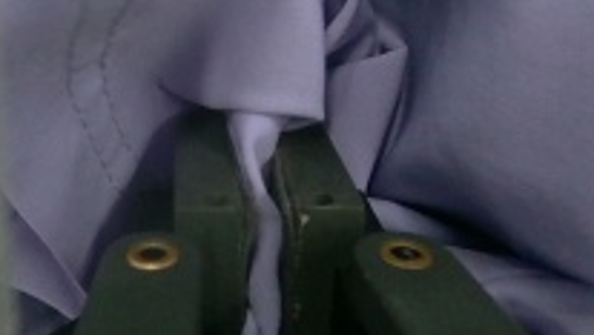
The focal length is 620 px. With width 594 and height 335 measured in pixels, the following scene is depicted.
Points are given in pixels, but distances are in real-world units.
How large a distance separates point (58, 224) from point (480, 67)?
68mm

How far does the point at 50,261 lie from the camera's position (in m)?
0.10

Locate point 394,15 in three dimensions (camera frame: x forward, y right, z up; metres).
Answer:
(0.115, 0.017, 0.028)

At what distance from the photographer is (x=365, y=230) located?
8.3cm

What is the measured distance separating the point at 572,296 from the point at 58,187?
7.8 cm

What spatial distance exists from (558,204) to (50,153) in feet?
0.25

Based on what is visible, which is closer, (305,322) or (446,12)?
(305,322)

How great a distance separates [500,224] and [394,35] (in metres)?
0.04

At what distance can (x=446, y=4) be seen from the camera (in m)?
0.10

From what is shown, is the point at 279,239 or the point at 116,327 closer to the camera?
the point at 116,327

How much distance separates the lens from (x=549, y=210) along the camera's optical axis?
9.9 cm

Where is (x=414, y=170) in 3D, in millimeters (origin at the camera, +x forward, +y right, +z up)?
(106, 18, 0)

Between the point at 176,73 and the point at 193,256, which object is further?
the point at 176,73

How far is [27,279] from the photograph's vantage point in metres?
0.10

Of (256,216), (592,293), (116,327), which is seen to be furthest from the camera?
(592,293)

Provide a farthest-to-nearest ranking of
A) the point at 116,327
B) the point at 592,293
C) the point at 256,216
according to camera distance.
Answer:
the point at 592,293 → the point at 256,216 → the point at 116,327

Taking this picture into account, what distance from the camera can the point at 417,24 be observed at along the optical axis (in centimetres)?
10.7

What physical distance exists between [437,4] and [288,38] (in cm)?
2.6

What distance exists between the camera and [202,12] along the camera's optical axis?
0.296 feet

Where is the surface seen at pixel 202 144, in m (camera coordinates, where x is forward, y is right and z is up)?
(0.090, -0.014, 0.003)

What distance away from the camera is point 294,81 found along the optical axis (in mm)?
93

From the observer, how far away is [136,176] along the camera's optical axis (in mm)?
96

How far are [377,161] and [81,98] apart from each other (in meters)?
0.05
